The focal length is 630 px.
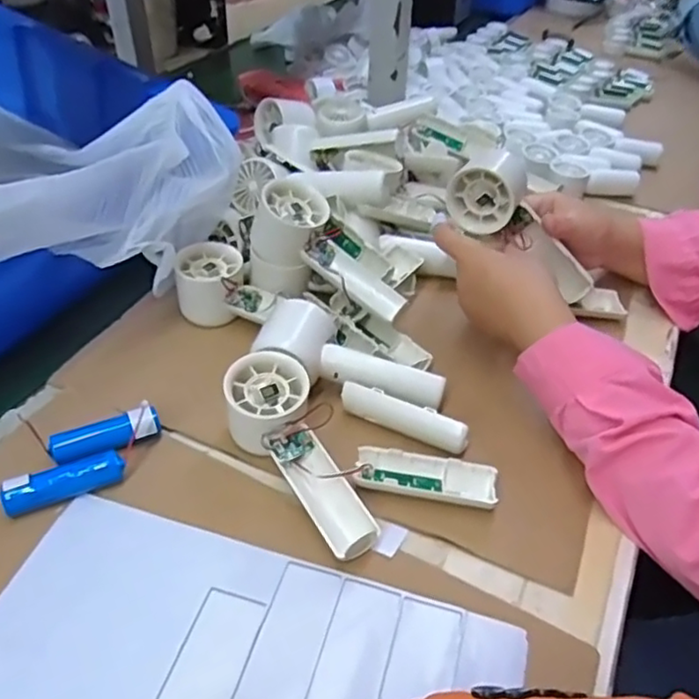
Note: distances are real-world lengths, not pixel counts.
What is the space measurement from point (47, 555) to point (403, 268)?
36.4cm

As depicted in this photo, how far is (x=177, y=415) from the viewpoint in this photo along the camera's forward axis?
477 millimetres

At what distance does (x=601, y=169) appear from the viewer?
2.457 ft

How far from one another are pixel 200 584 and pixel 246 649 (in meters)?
0.05

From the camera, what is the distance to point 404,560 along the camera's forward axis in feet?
1.31

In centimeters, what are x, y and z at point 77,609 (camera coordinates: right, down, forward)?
(-15.5, 14.8, 36.0)

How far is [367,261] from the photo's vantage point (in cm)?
54.9

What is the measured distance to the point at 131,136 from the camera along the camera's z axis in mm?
545

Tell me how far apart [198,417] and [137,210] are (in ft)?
0.54

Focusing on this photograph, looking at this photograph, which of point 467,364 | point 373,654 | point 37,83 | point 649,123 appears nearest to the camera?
point 373,654

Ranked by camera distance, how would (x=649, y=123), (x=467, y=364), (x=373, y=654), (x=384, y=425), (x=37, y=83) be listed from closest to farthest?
(x=373, y=654)
(x=384, y=425)
(x=467, y=364)
(x=37, y=83)
(x=649, y=123)

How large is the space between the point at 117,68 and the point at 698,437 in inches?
26.91

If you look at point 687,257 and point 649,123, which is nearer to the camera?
point 687,257

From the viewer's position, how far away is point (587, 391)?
41.6cm

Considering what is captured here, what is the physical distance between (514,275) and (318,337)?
0.15 meters

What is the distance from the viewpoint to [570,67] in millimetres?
1048

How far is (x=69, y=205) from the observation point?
43.3 centimetres

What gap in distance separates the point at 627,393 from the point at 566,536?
103 millimetres

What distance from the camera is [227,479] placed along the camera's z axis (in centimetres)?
43.8

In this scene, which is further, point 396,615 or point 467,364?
point 467,364

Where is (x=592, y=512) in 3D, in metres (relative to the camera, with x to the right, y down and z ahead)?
(0.165, 0.111, 0.429)

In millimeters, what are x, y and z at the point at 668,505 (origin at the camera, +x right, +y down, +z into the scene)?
(193, 95, 383)

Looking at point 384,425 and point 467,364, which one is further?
point 467,364
